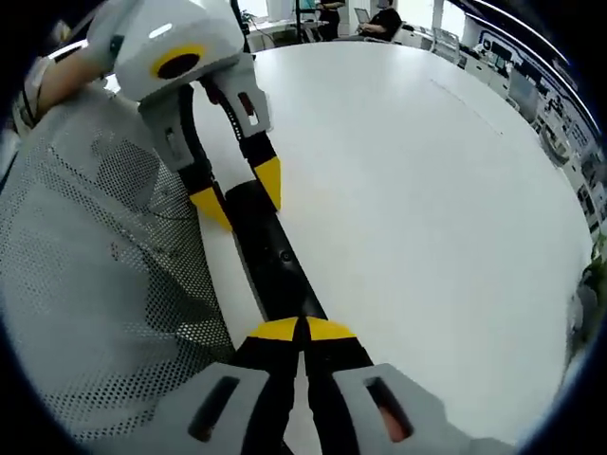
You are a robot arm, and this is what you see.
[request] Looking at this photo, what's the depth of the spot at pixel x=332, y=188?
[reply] Estimated at 19.4 cm.
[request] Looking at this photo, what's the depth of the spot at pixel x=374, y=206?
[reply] Estimated at 18.2 cm.
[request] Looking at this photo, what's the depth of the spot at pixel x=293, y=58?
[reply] Estimated at 41.1 cm.
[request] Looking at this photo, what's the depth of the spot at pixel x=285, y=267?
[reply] Estimated at 14.8 cm.
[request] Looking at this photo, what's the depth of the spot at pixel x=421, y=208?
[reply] Estimated at 17.7 cm.
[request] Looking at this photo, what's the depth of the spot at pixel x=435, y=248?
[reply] Estimated at 15.7 cm.
